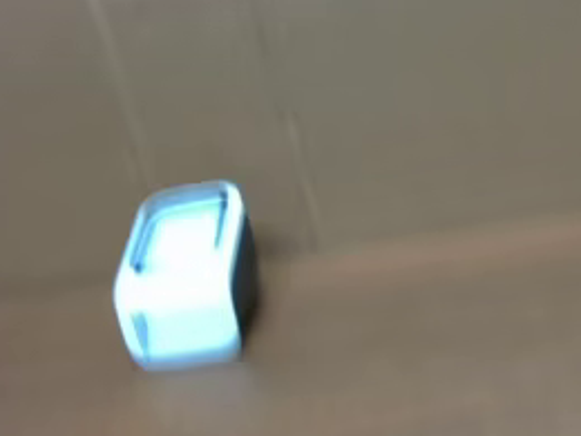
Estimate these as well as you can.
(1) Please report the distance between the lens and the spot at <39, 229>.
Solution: 73.8 cm.
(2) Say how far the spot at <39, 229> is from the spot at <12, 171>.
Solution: 6.2 cm.
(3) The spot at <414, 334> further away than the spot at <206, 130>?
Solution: No.
